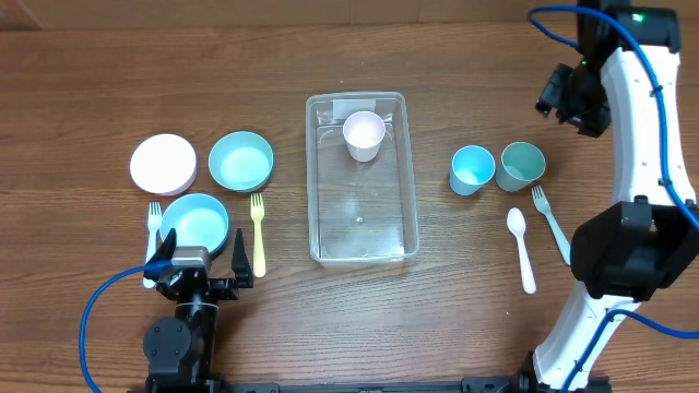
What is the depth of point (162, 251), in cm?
71.4
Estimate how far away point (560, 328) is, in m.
0.635
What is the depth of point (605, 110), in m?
0.707
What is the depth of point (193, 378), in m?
0.614
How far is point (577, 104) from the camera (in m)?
0.691
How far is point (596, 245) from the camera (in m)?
0.515
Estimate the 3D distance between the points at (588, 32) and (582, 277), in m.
0.283
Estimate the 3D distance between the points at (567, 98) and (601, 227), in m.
0.262
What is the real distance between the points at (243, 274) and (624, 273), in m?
0.480
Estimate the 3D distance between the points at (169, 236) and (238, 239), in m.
0.103
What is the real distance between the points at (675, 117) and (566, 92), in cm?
20.6
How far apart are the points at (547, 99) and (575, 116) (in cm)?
4.4
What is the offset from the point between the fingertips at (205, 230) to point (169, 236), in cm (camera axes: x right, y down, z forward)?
-4.8, 0.7, -1.8
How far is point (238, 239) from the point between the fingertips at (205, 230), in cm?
6.0
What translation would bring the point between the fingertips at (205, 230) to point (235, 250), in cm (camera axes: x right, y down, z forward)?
5.3, 2.6, -3.8
